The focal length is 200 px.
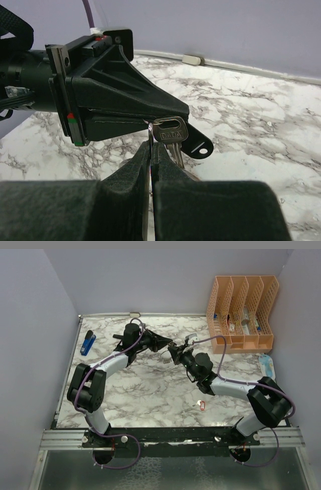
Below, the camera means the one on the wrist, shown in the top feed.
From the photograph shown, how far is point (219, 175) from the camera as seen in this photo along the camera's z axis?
33.5cm

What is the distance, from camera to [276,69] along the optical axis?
487 millimetres

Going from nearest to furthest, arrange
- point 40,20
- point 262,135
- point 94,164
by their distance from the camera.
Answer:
point 262,135 → point 94,164 → point 40,20

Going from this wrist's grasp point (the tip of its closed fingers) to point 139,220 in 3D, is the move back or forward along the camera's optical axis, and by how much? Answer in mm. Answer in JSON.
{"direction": "back", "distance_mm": 87}

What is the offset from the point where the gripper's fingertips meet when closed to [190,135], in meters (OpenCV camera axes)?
(0.028, -0.008, -0.004)

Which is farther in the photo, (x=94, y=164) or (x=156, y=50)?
(x=156, y=50)

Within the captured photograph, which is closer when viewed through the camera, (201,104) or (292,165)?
(292,165)

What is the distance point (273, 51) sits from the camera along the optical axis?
0.464m

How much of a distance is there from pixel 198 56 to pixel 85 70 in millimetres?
509

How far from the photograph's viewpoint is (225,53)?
21.26 inches

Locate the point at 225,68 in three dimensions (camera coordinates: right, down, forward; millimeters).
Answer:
(178, -145, 542)

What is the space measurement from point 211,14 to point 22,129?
23.05 inches

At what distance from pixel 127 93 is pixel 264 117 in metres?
0.337

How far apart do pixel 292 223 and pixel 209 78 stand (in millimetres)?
359

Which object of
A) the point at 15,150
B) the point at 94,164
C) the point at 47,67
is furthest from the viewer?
the point at 15,150

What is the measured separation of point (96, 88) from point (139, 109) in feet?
0.105

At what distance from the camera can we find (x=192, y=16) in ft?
1.701

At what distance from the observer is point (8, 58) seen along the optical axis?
162 millimetres

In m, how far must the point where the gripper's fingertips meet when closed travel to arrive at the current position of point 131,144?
0.279

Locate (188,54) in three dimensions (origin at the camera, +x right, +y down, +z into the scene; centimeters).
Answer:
(8.5, -20.8, 61.0)

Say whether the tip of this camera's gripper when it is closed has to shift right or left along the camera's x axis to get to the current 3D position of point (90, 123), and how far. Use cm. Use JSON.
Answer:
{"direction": "left", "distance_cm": 4.7}

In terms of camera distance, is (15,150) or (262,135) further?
(15,150)

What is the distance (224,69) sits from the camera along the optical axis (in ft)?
1.759

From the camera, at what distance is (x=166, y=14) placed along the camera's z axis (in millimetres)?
560

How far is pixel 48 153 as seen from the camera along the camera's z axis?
45.5cm

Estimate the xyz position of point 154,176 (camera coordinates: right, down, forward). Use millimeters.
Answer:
(-3, 23, 83)

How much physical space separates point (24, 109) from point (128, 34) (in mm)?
142
